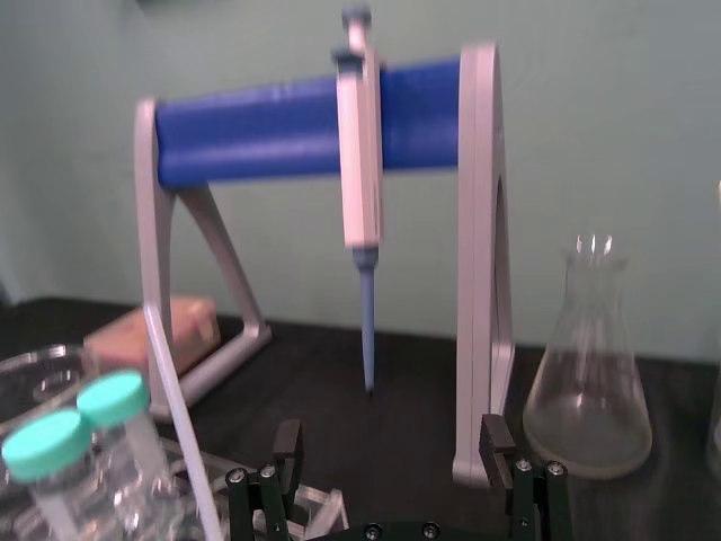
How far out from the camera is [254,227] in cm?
88.2

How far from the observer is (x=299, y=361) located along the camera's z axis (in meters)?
0.48

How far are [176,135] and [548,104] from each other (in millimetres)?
460

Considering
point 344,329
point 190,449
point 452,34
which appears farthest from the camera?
point 452,34

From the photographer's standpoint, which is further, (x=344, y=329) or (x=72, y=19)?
(x=72, y=19)

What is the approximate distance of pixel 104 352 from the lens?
450 millimetres

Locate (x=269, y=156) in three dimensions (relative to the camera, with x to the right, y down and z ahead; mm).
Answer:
(-71, -91, 331)

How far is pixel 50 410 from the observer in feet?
0.78

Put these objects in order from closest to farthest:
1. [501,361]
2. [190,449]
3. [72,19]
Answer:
1. [190,449]
2. [501,361]
3. [72,19]

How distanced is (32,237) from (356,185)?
1350 mm

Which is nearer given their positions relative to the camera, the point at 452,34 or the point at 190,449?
the point at 190,449

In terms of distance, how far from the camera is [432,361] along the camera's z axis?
0.44 metres

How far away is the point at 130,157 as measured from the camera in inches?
37.26

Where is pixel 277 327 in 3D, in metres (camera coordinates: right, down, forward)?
(-0.109, 0.062, 0.555)

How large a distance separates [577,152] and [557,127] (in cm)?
4.3

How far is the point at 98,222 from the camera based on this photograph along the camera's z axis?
1.09 metres

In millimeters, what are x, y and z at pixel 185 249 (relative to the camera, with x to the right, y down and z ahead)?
(-404, -63, 996)

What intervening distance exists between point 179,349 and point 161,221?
6.51 inches

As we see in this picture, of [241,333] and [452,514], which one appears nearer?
[452,514]

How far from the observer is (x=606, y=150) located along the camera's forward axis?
0.57m

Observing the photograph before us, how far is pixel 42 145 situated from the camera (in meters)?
1.05

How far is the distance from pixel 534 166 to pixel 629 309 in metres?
0.25

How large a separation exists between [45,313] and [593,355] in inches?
30.32
